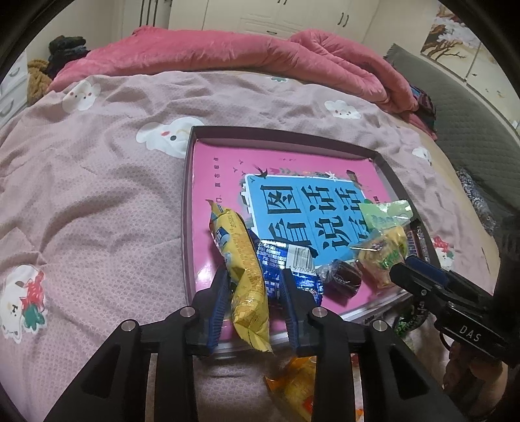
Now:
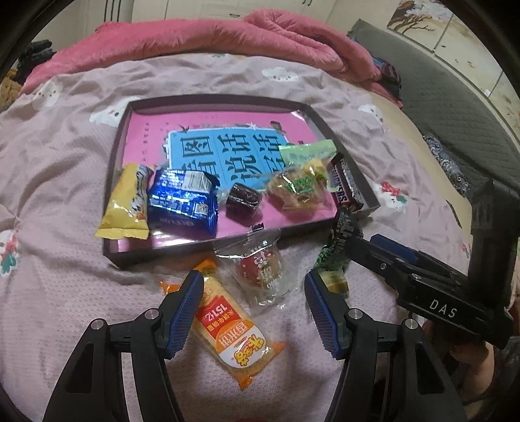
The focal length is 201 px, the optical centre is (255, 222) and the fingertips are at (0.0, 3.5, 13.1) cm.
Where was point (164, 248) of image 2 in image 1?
[276, 345]
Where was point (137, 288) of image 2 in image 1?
[233, 381]
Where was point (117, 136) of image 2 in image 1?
[186, 175]
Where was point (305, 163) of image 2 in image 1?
[388, 230]
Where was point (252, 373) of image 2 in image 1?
out of view
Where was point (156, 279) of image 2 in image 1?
[257, 374]
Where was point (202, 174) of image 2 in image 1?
[307, 250]
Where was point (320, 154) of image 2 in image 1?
[398, 217]
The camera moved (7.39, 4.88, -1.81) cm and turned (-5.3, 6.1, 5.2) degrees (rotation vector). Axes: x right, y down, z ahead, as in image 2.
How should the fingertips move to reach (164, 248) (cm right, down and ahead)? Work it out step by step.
Match in image 1: (276, 345)
Lens distortion: too large to triangulate
Depth ≈ 13.1 cm
Right of the camera ≈ -6.5 cm
Down from the camera ≈ 1.9 cm
Offset = (right, down, depth) − fingertips = (-6.5, 1.9, 13.1) − (0.0, 3.5, 13.1) = (-6.5, -1.6, 0.0) cm
Would the fingertips close on that exact spot? no
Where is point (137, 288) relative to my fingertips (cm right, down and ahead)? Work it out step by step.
Match in image 1: (233, 381)
Lens distortion: too large to triangulate
Depth ≈ 13.0 cm
Right of the camera ≈ -9.2 cm
Down from the camera ≈ 5.1 cm
Offset = (right, down, depth) − fingertips = (-9.2, 5.1, 13.0) − (0.0, 3.5, 13.1) = (-9.2, 1.6, -0.1) cm
Would the fingertips close on that exact spot? no
